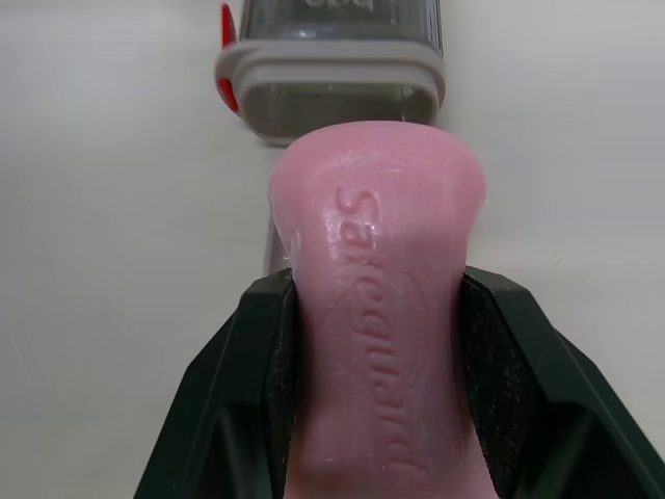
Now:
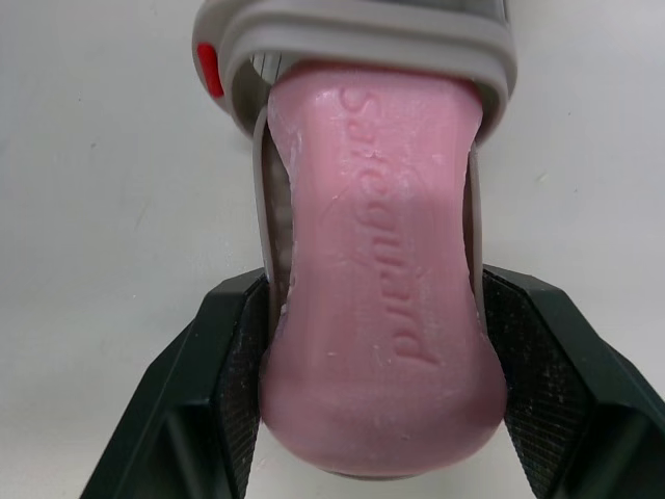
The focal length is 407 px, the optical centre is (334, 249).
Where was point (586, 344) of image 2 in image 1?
on the gripper
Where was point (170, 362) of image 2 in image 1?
on the gripper
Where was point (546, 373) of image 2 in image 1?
on the gripper
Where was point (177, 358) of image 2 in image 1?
on the gripper
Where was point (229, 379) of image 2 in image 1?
on the gripper
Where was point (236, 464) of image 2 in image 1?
on the gripper
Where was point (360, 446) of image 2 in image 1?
out of view
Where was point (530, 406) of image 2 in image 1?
on the gripper
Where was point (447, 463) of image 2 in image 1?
out of view
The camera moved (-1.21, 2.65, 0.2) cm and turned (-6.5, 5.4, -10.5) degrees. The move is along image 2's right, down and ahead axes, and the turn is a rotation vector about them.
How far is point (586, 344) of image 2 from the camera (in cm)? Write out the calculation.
In image 1: it moves with the camera, so can't triangulate
Estimated depth ≈ 6.3 cm
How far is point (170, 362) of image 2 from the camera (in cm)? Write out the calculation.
In image 1: it moves with the camera, so can't triangulate
Estimated depth ≈ 6.3 cm
